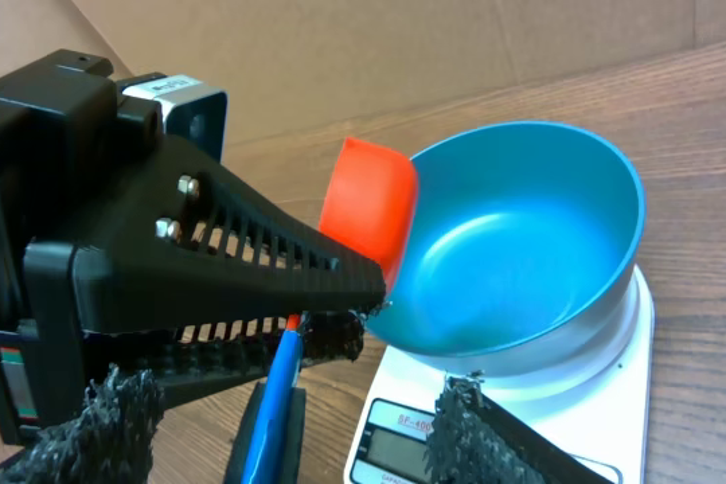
- Give the along-axis distance from the fingertip plane to the white scale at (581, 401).
- 0.101 metres.
- How much does the wrist need to advance for the fingertips to be even with the bright blue bowl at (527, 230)?
- 0.202 metres.
- Up or down, going by the wrist camera, to point the end effector at the white scale?
- Down.
- How far is the white scale laterally from where the fingertips are?
- 0.147 metres right.
- Does reaching the bright blue bowl mean moving the hand left or right?
- Right.
